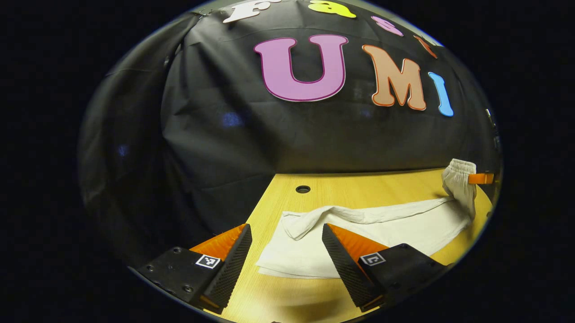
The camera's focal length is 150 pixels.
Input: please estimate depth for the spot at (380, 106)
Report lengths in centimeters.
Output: 38.8
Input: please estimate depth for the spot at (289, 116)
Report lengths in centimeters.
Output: 46.1
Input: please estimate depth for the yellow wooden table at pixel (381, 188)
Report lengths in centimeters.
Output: 43.1
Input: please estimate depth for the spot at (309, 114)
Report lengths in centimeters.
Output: 44.9
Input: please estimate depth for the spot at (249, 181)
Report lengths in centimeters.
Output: 58.9
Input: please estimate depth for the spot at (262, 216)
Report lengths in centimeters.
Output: 36.7
